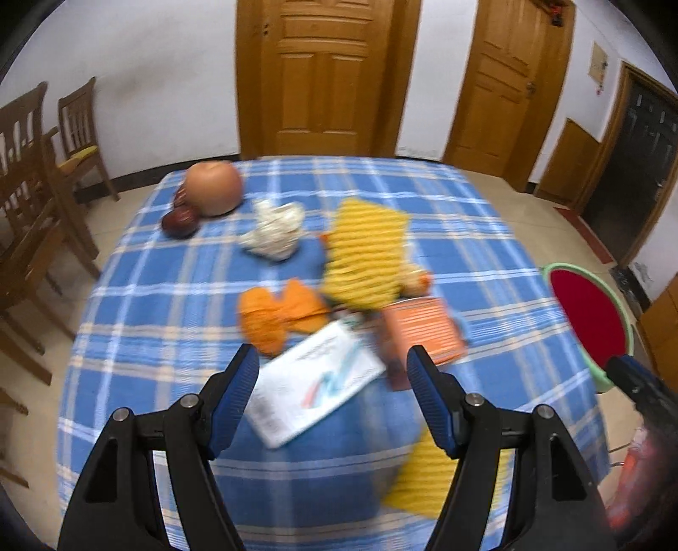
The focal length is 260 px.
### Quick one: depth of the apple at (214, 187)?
24.9 cm

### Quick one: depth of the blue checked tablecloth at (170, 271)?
22.4 cm

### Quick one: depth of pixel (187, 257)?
23.7 cm

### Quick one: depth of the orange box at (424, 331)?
15.4 cm

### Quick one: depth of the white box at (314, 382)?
14.9 cm

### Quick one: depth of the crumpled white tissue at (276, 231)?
20.7 cm

